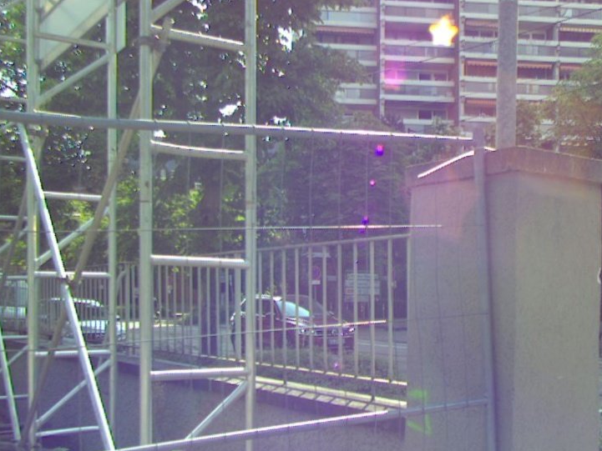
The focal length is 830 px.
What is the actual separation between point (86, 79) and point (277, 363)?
94.9 inches

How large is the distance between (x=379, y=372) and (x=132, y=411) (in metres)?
2.38

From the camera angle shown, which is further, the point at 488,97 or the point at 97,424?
the point at 97,424

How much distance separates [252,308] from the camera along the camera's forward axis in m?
4.58

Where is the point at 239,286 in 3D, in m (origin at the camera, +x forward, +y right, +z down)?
(4.67, -0.34, 0.34)

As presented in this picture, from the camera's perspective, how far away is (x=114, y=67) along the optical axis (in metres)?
3.77

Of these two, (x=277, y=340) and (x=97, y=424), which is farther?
(x=97, y=424)

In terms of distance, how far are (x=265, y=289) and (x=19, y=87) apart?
2.14 metres

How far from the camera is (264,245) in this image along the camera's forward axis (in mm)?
4538

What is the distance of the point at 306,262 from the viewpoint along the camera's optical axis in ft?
13.4

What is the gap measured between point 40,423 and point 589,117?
78.0ft

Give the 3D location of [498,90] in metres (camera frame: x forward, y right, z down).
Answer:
(3.13, 0.75, -0.49)

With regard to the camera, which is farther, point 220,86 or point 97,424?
point 97,424

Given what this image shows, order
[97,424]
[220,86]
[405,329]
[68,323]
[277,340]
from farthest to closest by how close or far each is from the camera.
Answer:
[68,323], [97,424], [277,340], [220,86], [405,329]

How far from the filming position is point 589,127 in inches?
1039

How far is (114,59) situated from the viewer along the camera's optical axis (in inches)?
148

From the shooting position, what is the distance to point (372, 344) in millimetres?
3414

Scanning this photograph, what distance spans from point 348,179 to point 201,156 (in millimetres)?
27249

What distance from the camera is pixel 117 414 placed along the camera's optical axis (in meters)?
5.10

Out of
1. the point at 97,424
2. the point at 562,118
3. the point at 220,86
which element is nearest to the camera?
the point at 220,86

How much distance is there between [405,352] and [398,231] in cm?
45

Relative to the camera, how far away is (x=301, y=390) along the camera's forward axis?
4096mm

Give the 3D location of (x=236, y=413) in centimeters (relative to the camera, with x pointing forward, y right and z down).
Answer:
(1073, -83, 238)
